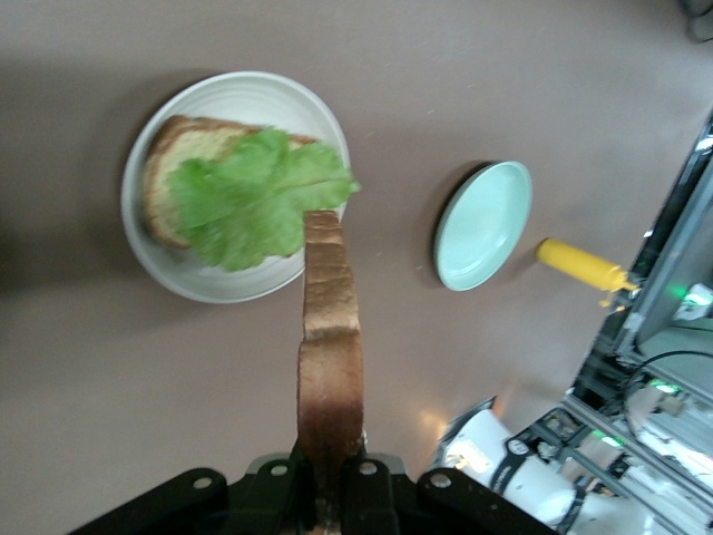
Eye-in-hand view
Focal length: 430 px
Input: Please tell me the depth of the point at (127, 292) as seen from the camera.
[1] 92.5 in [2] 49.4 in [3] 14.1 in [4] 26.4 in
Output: 3
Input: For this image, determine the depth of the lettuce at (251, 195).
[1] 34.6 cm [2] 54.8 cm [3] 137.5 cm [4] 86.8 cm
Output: 1
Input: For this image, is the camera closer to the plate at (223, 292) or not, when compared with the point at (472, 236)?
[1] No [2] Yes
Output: 2
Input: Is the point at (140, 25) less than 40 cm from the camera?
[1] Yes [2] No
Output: 1
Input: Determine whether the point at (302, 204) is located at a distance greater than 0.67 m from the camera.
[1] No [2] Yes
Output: 1
